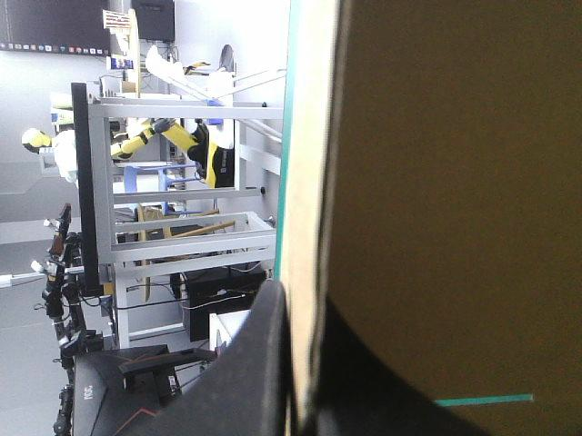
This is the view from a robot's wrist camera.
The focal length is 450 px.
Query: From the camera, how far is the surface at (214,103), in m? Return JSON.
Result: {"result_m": 2.32}
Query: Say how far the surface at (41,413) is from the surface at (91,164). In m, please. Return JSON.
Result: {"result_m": 2.25}
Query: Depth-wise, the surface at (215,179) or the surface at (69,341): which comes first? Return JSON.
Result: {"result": "surface at (69,341)"}
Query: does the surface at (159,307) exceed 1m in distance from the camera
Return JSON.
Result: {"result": true}
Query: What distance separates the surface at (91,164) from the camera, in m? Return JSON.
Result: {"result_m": 1.58}
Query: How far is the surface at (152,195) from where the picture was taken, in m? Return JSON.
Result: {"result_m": 2.87}
